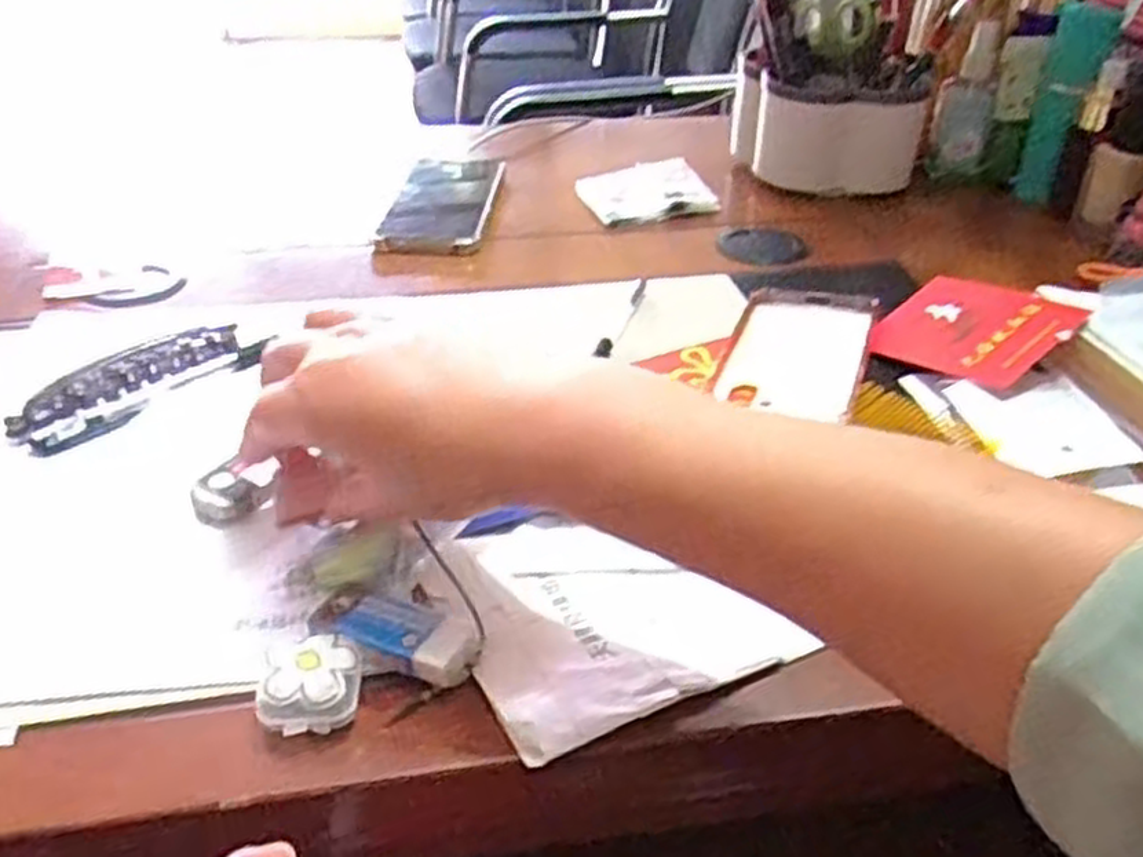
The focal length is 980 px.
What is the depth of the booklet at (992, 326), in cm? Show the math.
Edges: (869, 351), (1088, 312)
Real size: about 12.3 cm
Size in pixels = sqrt((1088 - 869)^2 + (351 - 312)^2) = 222 px
Distance from the camera = focal length * real size / size in pixels = 980 * 12.3 / 222 = 54.3 cm
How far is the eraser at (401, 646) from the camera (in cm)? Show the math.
Edges: (335, 624), (476, 658)
Real size: about 5.3 cm
Size in pixels = sqrt((476 - 335)^2 + (658 - 624)^2) = 145 px
Distance from the camera = focal length * real size / size in pixels = 980 * 5.3 / 145 = 35.8 cm
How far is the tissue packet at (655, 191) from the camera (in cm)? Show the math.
Edges: (582, 203), (706, 183)
Real size: about 9.5 cm
Size in pixels = sqrt((706 - 582)^2 + (203 - 183)^2) = 126 px
Distance from the camera = focal length * real size / size in pixels = 980 * 9.5 / 126 = 73.9 cm
